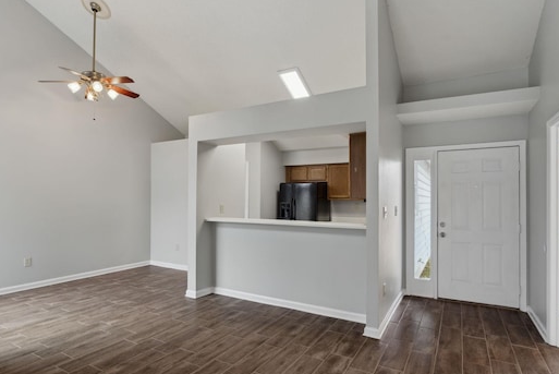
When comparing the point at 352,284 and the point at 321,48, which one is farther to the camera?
the point at 321,48

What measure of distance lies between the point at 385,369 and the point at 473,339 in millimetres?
1166

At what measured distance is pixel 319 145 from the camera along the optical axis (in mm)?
6747

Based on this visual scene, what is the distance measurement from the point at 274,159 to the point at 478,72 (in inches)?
160

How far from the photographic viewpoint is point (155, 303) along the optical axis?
12.9 ft

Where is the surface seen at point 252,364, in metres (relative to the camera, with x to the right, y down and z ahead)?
(-0.22, 1.44, 2.48)

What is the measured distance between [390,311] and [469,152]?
7.53ft

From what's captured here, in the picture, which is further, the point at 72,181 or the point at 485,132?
the point at 72,181

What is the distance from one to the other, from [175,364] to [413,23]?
4280 millimetres

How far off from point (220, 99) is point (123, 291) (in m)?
3.45

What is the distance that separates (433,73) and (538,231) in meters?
2.32

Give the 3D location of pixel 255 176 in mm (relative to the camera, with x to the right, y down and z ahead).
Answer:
(-493, -211, 6515)

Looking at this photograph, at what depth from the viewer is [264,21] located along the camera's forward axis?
409 centimetres

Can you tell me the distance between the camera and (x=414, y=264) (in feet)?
14.4

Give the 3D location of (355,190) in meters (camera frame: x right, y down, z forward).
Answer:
(1.13, 0.06, 4.72)

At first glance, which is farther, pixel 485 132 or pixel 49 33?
pixel 49 33

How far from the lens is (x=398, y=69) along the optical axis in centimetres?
425

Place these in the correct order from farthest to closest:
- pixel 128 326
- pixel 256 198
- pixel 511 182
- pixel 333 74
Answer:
pixel 256 198
pixel 333 74
pixel 511 182
pixel 128 326

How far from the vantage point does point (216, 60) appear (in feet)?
15.9

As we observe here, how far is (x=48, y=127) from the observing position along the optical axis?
4.87 meters

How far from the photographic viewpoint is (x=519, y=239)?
12.6ft

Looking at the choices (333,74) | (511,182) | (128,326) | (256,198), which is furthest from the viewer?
(256,198)

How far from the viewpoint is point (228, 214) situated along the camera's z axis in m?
5.16
